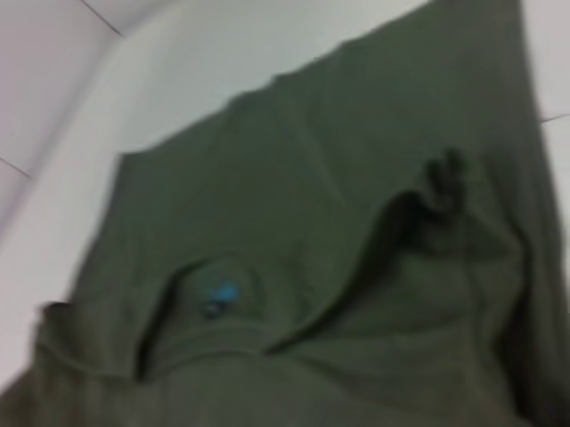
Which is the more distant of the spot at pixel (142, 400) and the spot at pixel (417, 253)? That's the spot at pixel (142, 400).
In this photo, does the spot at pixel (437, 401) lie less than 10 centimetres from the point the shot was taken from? Nope.
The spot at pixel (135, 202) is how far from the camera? It's about 65.4 centimetres away.
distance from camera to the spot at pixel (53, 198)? The spot at pixel (53, 198) sits about 85.1 centimetres away.
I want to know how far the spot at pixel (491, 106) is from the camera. Depth: 38.0 centimetres.
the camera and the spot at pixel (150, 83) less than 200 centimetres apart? Yep.
